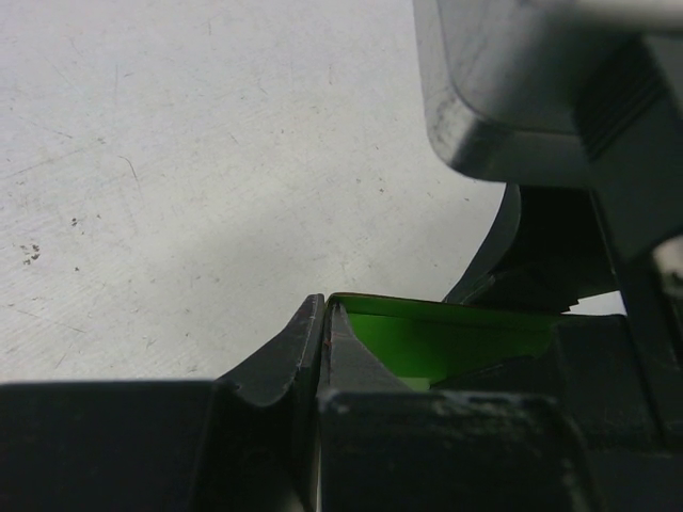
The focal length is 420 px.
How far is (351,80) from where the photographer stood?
34.2 cm

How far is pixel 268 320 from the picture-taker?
0.233 m

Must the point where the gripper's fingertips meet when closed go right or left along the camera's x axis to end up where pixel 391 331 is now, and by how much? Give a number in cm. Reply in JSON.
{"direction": "right", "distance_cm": 2.4}

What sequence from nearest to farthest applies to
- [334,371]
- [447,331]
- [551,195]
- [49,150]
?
[334,371], [551,195], [447,331], [49,150]

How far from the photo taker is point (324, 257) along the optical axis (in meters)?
0.261

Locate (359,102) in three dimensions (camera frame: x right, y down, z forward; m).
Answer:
(0.016, -0.126, 0.333)

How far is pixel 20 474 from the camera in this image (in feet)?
0.096

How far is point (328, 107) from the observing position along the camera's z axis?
0.321 m

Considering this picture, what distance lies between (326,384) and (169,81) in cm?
28.0

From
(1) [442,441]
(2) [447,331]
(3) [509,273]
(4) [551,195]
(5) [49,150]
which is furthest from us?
(5) [49,150]

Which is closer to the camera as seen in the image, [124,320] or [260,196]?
[124,320]

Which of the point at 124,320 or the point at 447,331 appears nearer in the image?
the point at 447,331

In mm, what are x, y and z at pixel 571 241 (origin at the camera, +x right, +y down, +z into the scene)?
(67, -6, 121)

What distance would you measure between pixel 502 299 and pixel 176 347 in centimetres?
15.7

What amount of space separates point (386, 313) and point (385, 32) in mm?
329

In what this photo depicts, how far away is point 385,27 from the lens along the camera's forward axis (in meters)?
0.390

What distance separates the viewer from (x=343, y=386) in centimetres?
7.5

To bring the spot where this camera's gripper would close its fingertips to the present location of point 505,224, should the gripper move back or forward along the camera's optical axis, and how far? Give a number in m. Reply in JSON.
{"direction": "back", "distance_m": 0.021}

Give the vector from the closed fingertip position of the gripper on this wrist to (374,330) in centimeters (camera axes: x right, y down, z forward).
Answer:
(1.8, 0.8, 0.6)

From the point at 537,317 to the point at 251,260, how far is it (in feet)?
0.506

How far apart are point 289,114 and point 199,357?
0.185 meters

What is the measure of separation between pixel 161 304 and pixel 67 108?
0.142 metres

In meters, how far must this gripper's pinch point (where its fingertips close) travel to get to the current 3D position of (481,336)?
0.066

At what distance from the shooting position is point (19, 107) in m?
0.245

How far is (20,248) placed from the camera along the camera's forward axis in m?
0.211

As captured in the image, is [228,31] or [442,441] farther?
[228,31]

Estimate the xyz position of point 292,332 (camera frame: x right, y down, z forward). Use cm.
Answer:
(-1.2, 1.8, 10.8)
